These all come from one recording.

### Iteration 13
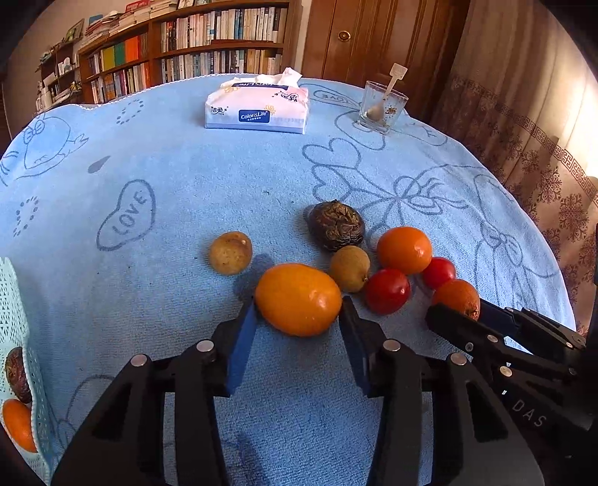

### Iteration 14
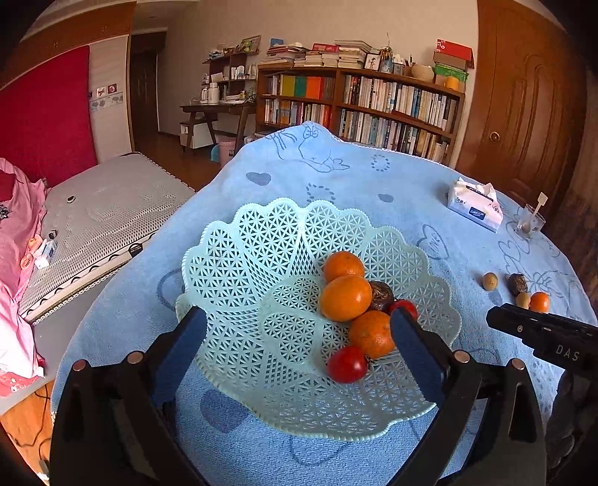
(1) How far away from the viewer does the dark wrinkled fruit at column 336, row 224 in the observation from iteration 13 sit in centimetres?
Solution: 15.0
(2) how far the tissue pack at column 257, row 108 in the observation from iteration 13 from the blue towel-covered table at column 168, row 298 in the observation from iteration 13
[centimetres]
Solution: 22.4
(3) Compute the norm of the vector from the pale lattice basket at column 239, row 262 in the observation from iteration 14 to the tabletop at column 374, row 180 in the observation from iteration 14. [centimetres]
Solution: 34.9
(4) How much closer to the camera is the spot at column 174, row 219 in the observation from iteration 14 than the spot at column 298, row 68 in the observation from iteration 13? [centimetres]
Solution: 80.4
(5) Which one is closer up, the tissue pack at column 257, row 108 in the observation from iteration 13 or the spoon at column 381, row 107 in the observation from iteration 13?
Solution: tissue pack
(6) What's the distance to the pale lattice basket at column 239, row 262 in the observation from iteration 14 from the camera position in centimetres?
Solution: 19.8
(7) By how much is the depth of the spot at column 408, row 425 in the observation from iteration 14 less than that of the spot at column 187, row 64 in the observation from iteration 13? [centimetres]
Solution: 78.3
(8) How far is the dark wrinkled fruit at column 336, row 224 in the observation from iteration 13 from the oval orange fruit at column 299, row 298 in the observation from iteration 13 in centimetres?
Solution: 6.5
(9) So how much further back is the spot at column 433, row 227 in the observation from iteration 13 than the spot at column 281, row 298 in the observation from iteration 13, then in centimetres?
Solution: 9.2
